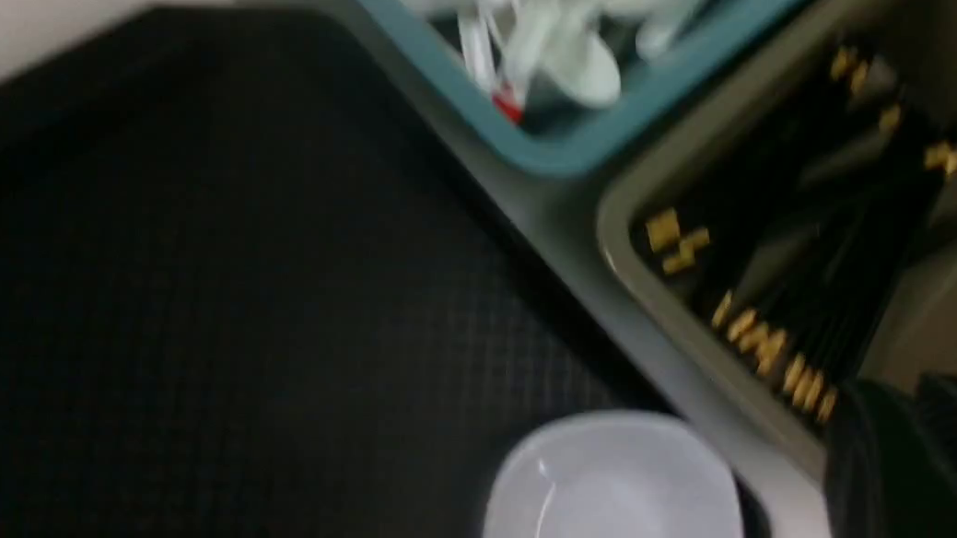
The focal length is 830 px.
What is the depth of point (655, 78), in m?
0.378
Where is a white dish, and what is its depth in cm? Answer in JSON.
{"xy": [614, 474], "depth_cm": 40.9}
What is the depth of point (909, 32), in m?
0.502
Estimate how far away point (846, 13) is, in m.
0.423
